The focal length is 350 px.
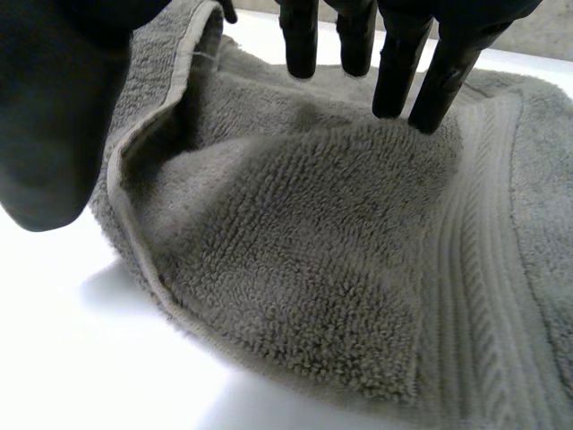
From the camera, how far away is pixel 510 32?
2.001 ft

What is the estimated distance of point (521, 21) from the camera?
1.953 feet

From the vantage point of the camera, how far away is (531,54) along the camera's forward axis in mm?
604

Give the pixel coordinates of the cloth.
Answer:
[304, 251]
